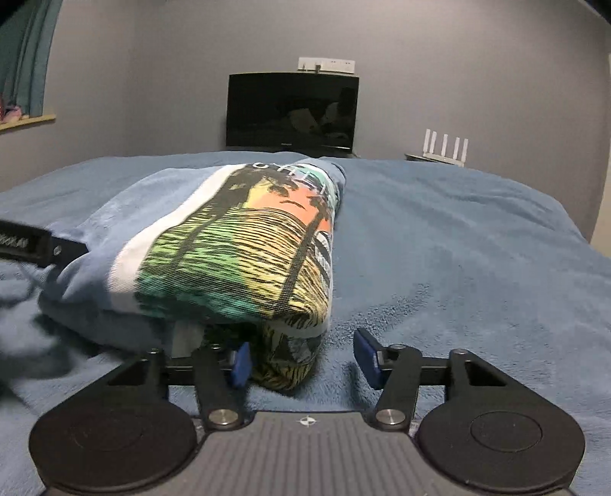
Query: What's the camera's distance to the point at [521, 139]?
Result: 46.0 in.
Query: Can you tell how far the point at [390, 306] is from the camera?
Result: 8.9 in.
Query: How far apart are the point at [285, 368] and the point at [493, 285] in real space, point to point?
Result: 9.0 in.
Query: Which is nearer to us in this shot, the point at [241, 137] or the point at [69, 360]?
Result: The point at [69, 360].
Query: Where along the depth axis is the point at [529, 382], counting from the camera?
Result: 6.0 in.
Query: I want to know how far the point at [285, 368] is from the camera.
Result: 6.0 in.
